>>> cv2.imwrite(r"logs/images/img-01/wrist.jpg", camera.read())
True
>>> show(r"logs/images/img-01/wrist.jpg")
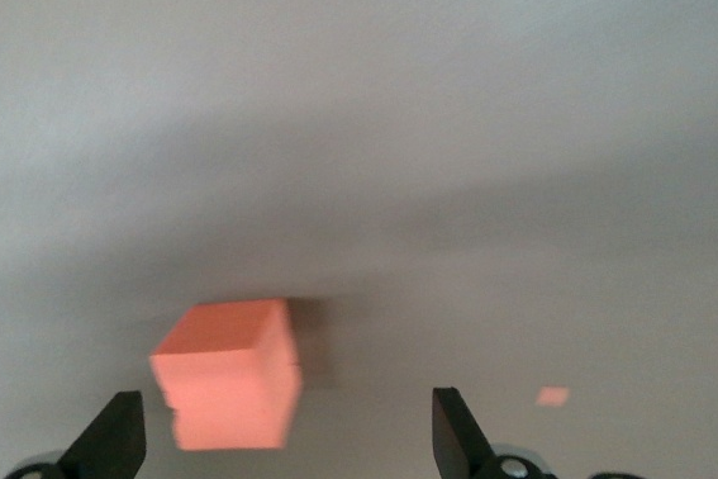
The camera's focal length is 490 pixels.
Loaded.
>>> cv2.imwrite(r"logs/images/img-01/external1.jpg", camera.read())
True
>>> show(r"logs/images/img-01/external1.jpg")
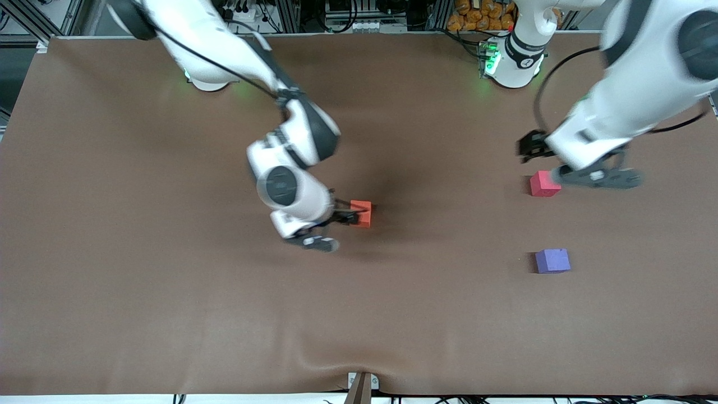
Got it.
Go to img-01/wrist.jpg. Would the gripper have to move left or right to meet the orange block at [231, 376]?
left
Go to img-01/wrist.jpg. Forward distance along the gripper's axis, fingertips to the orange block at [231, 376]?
77 millimetres
